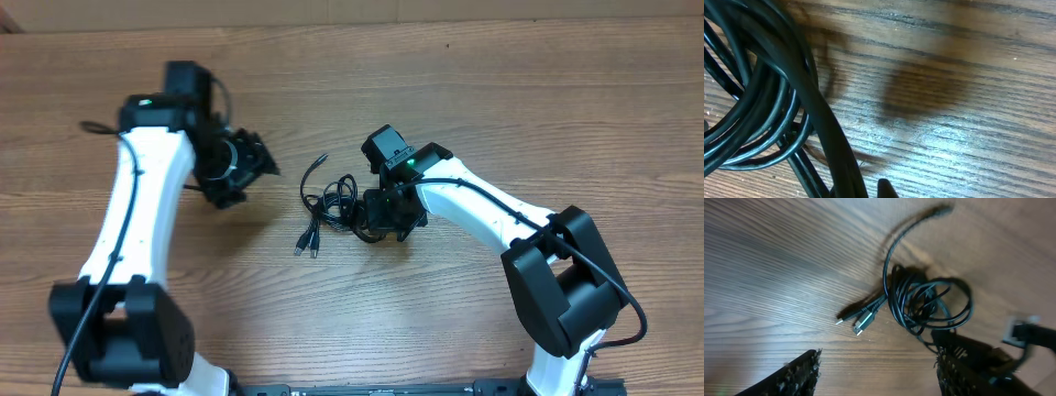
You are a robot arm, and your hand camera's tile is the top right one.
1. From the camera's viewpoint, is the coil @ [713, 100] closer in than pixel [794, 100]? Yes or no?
no
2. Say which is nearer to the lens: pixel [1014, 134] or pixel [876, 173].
pixel [1014, 134]
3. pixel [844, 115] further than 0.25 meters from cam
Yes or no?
no
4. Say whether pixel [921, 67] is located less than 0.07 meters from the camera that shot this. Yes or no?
no
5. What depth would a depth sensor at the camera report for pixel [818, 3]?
~0.099 meters
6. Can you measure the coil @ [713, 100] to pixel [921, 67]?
~0.102 meters
